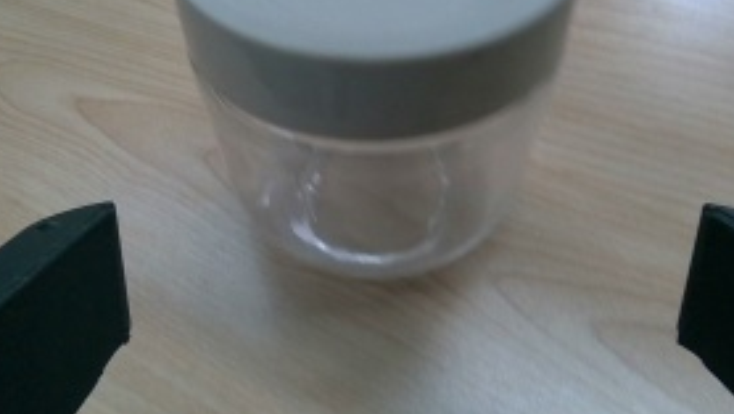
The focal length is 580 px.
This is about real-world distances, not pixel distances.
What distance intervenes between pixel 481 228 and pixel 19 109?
0.165 m

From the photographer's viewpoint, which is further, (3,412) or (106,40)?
(106,40)

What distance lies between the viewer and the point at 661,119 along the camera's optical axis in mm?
191

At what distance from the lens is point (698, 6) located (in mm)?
223

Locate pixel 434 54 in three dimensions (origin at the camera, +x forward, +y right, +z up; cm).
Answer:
(8.4, 1.0, 2.3)

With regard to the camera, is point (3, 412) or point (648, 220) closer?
point (3, 412)

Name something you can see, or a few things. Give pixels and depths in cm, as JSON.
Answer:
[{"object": "grey lid", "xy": [381, 59], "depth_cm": 8.4}]

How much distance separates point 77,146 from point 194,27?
0.114 meters

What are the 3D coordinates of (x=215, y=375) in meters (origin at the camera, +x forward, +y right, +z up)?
(0.146, -0.039, -0.043)

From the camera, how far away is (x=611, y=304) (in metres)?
0.156

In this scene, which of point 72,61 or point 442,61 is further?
point 72,61

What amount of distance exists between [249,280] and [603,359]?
0.313 ft

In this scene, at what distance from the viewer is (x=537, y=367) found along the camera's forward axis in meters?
0.147

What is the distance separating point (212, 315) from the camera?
0.510 ft

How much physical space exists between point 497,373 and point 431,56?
0.092m

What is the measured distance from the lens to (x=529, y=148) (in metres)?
0.185

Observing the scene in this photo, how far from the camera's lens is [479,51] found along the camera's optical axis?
8.6 cm

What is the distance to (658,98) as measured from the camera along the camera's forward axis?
197mm
